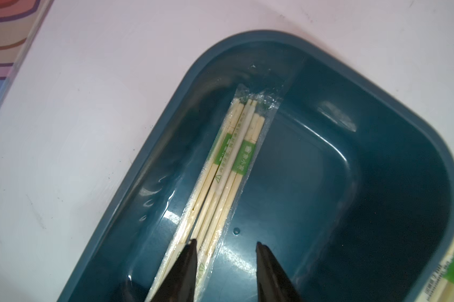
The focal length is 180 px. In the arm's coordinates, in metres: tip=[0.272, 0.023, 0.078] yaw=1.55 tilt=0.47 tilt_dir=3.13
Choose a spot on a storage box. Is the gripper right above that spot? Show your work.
Storage box: at (314, 176)
Going straight down, the gripper lands at: (224, 215)
Offset right in the image ≈ 0.078 m
Offset up in the image ≈ 0.032 m
Image right, in the arm's axes = (cos(yaw), sin(yaw)) = (cos(1.55), sin(1.55)) = (0.021, 1.000)
Image up, in the arm's axes = (-sin(yaw), cos(yaw)) = (-1.000, 0.021)
Move = offset right × image right + offset up × image up = 0.078 × (0.021, 1.000) + 0.032 × (-1.000, 0.021) = (-0.030, 0.079) m
Target = tip + move = (0.272, 0.023) + (-0.030, 0.079) = (0.242, 0.102) m
Length of the move = √((-0.030)² + 0.079²) = 0.085 m
Lined up (within 0.02 m)? 0.085 ≥ 0.02, so no
